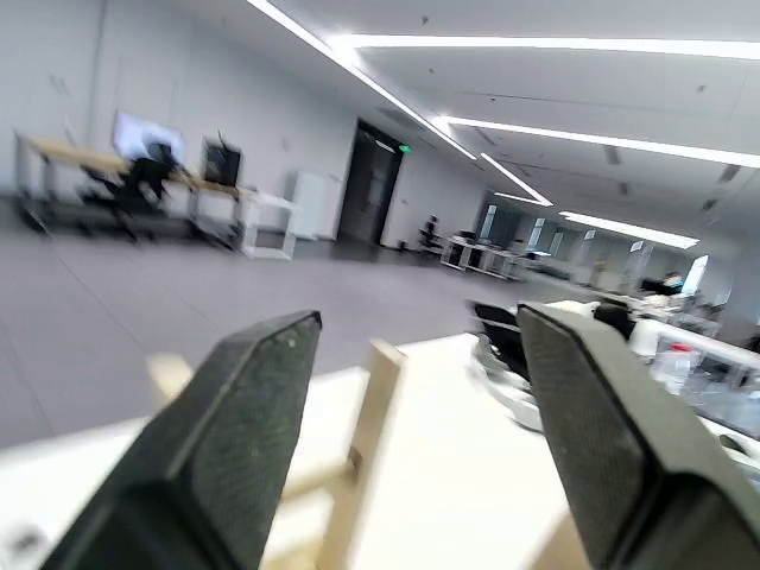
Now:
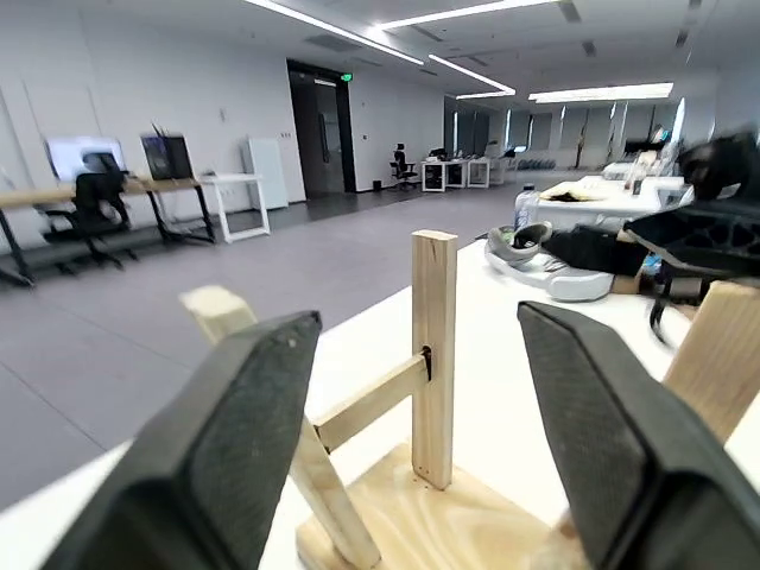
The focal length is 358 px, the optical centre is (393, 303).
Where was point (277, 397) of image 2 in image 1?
on the gripper
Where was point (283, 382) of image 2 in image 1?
on the gripper
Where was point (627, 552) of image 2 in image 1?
on the gripper
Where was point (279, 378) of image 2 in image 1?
on the gripper
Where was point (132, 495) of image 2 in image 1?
on the gripper
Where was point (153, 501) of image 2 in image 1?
on the gripper
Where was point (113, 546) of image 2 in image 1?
on the gripper
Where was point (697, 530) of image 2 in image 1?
on the gripper
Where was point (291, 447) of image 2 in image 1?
on the gripper
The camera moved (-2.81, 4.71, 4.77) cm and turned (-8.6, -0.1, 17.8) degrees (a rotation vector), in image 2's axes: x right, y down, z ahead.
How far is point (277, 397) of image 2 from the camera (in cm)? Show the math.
Match in image 1: it moves with the camera, so can't triangulate
Depth ≈ 7.3 cm
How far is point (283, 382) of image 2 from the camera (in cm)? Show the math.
Match in image 1: it moves with the camera, so can't triangulate
Depth ≈ 7.6 cm
